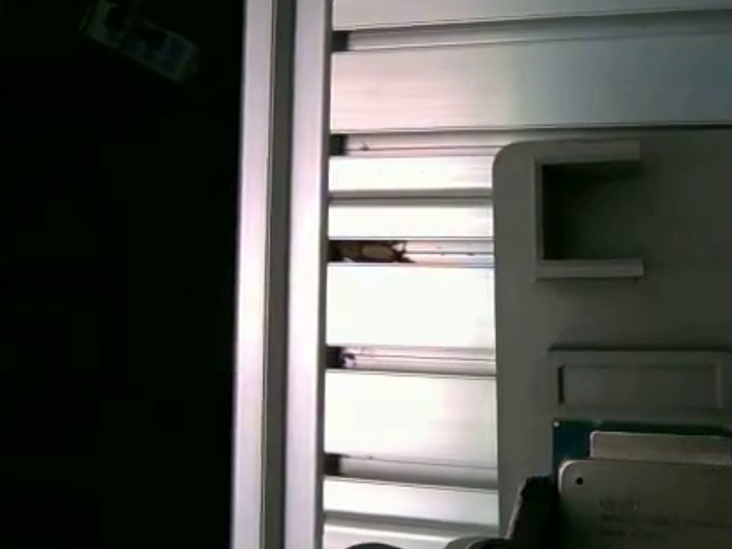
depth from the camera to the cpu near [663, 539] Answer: 11.8cm
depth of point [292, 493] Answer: 26.3cm
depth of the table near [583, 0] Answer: 23.1cm
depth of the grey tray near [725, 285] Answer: 20.5cm
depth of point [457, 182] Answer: 24.6cm
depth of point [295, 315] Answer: 26.3cm
